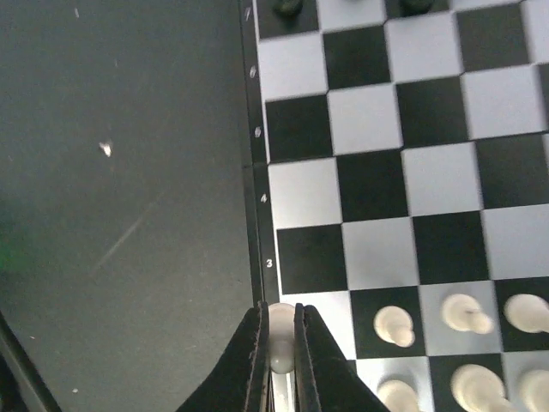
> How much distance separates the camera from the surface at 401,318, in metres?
0.147 metres
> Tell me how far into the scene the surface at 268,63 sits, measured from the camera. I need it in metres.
0.170 metres
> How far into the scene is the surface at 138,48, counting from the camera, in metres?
0.196 metres
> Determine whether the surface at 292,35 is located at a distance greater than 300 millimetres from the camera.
no
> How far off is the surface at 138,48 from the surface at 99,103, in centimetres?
4.0 centimetres
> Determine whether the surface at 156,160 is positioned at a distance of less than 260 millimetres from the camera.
yes
